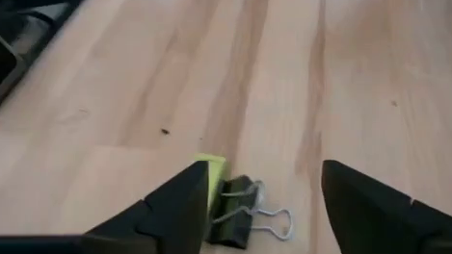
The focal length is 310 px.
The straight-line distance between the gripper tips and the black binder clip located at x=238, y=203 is 5.1 cm.
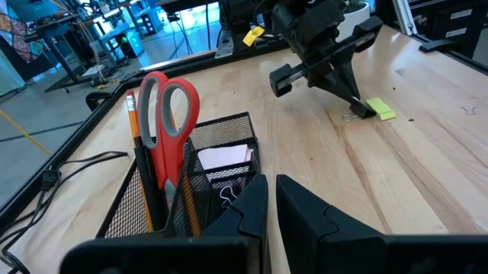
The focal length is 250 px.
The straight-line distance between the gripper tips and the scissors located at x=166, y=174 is 12.8 cm.
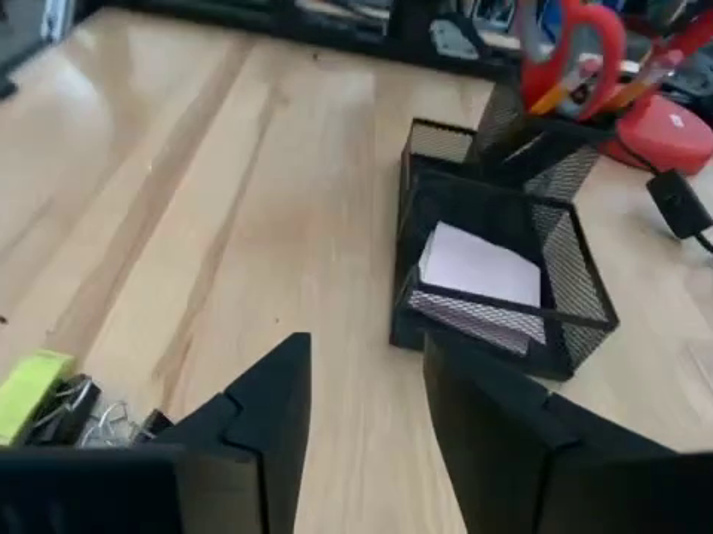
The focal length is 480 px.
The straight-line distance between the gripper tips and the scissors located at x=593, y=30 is 23.0 cm.
